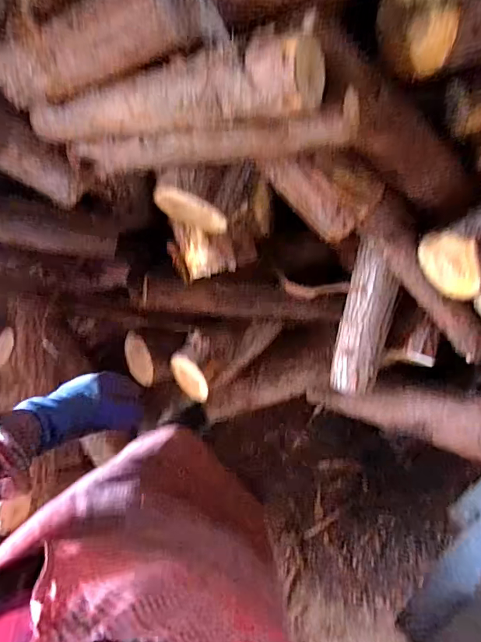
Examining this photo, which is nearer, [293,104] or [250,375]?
[293,104]

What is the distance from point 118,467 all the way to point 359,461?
88.4 cm

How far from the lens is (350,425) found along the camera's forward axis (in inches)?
51.26

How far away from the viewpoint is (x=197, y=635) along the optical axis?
22.8 cm

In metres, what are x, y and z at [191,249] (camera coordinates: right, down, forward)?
(-0.102, -0.146, 0.899)

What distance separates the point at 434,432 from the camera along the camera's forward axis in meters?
1.10

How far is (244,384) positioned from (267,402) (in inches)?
3.33

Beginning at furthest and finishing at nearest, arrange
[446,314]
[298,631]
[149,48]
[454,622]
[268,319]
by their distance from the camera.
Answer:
[298,631], [268,319], [446,314], [149,48], [454,622]

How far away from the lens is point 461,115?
69.9cm

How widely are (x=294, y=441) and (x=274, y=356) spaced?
35.9 cm

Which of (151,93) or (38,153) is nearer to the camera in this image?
(151,93)

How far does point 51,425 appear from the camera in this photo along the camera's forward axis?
0.44m

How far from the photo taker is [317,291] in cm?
102.6

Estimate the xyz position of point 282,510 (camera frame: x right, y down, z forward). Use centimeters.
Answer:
(12.6, 56.3, 130.1)

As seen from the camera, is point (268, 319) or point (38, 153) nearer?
point (38, 153)

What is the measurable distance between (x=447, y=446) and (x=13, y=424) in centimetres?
101.7

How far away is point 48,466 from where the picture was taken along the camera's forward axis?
104.0 centimetres

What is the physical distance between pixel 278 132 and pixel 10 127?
481mm

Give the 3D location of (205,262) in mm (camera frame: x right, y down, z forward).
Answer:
(-72, -118, 890)

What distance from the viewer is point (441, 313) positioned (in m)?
0.95

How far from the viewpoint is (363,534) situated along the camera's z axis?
129.1 cm

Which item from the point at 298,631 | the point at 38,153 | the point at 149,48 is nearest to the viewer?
the point at 149,48

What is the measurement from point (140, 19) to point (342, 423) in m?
1.10
